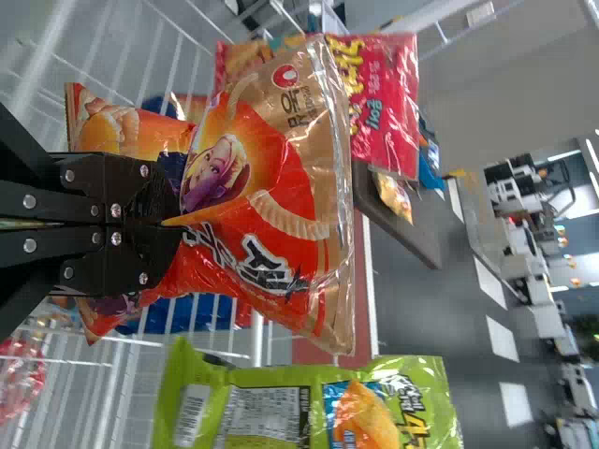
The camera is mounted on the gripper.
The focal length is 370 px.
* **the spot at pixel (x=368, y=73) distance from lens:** 363 mm
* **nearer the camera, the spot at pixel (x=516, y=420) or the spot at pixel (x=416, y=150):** the spot at pixel (x=416, y=150)
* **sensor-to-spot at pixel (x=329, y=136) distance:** 162 mm
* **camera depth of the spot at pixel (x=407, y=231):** 1309 mm
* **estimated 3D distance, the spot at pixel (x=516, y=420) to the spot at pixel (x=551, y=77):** 4822 mm
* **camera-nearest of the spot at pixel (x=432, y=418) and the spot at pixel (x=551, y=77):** the spot at pixel (x=432, y=418)
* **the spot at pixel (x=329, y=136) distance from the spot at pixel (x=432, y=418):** 215 mm
